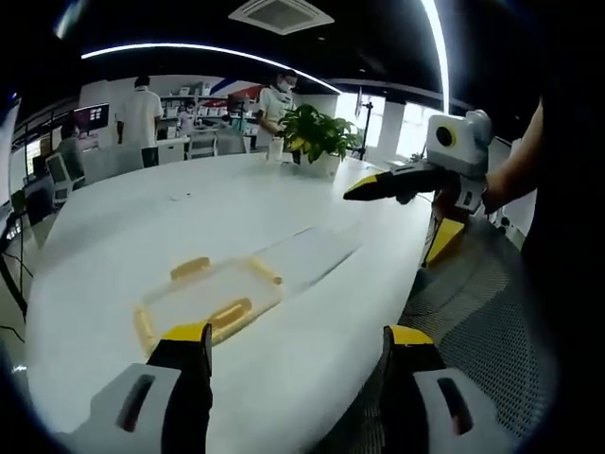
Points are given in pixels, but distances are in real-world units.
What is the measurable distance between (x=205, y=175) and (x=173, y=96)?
608.4cm

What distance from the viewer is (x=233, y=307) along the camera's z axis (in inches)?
7.49

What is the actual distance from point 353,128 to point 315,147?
0.224m

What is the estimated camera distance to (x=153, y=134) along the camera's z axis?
181.4 centimetres

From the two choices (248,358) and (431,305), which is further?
(431,305)

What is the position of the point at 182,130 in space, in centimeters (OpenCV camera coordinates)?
(-277.7, -246.5, 369.1)

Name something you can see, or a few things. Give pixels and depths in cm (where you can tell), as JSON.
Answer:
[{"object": "faint clear rectangular sheet", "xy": [307, 253]}, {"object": "large white oval table", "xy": [170, 222], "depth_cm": 37.4}, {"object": "green potted plant", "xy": [317, 135], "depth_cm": 77.1}]

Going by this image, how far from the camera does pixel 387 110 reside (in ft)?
15.503

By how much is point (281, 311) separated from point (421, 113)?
632.1 centimetres

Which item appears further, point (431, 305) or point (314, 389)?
point (431, 305)

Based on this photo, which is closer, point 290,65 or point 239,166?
point 239,166

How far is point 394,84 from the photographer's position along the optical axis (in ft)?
12.954

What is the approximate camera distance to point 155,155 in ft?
6.742

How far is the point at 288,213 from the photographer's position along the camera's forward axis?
492 mm

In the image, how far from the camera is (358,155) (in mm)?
2223

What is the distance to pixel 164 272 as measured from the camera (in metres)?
0.249

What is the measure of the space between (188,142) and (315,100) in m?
5.192

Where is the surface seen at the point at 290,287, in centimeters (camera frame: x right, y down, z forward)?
(-1.3, 7.5, 27.6)
